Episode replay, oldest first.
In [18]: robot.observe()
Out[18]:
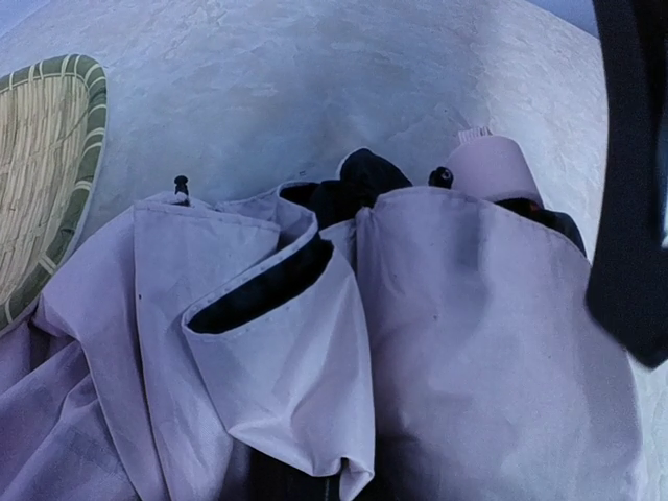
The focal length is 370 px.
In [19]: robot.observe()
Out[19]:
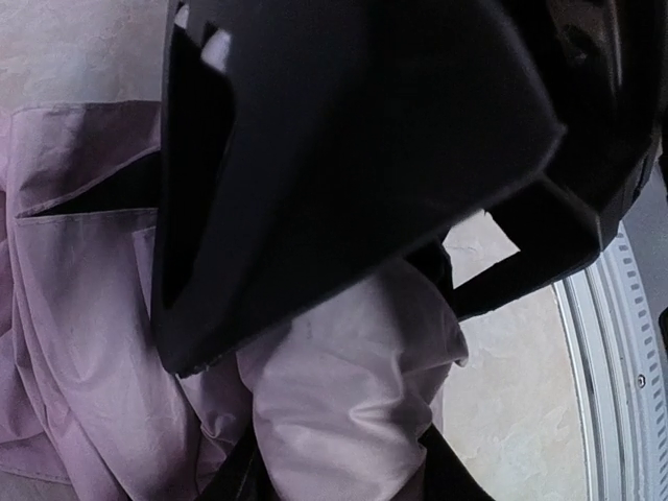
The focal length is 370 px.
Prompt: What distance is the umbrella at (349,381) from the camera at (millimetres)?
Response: 62

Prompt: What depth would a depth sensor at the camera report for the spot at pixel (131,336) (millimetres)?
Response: 99

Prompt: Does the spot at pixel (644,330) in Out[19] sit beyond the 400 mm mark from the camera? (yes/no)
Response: no

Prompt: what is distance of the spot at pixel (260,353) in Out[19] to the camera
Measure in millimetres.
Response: 67

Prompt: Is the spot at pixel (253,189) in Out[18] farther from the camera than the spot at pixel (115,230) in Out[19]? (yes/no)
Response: yes

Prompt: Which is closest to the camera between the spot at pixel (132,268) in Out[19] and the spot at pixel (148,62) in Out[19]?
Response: spot at pixel (132,268) in Out[19]

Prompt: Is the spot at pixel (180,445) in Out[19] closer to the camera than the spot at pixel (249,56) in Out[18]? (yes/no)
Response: yes

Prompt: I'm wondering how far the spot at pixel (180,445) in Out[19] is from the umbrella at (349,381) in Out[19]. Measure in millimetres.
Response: 68

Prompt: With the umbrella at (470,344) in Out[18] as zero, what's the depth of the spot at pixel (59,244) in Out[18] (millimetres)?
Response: 25

